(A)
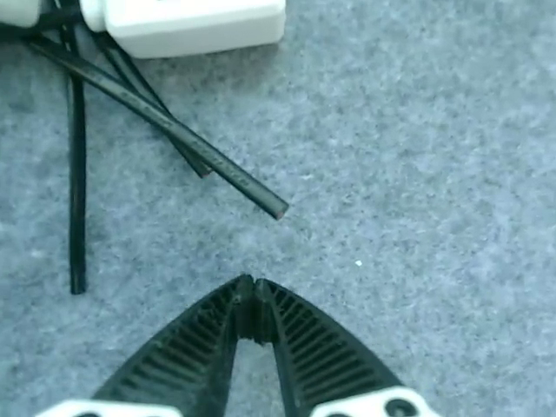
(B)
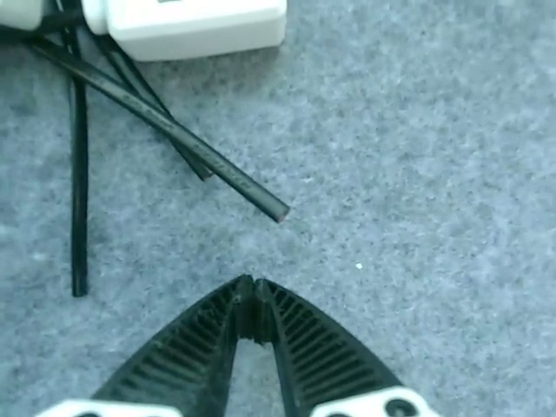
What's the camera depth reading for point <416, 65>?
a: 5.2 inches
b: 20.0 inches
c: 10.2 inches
a
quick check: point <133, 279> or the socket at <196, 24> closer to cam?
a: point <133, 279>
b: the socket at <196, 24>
b
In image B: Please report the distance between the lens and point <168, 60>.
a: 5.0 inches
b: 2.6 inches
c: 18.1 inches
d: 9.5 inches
a
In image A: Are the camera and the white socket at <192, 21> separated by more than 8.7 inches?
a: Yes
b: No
b
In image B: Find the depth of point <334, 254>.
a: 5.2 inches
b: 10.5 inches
a
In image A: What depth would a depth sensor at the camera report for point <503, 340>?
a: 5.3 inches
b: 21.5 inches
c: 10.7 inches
a
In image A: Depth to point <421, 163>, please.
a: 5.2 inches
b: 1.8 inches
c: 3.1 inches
a
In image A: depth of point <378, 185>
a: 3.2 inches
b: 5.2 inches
b
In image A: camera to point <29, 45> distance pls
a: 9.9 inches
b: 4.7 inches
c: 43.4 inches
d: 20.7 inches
b
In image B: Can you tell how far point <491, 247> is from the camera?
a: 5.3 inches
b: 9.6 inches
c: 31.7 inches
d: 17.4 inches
a
